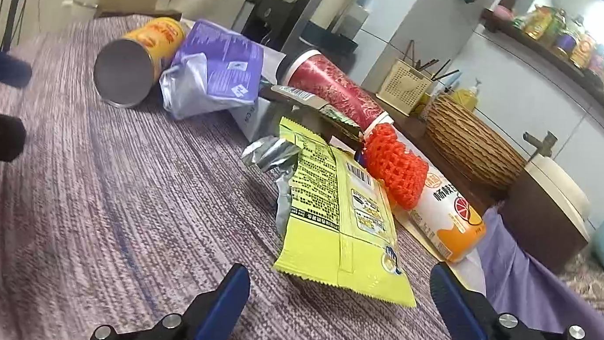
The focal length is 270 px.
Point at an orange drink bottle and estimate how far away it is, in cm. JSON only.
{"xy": [448, 222], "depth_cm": 26.0}
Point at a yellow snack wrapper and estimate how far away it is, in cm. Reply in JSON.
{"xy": [339, 226], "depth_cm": 14.8}
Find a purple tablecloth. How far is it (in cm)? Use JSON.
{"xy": [119, 217], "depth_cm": 11.8}
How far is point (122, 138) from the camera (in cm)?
15.6
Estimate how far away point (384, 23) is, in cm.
78.1
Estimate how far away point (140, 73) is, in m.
0.166
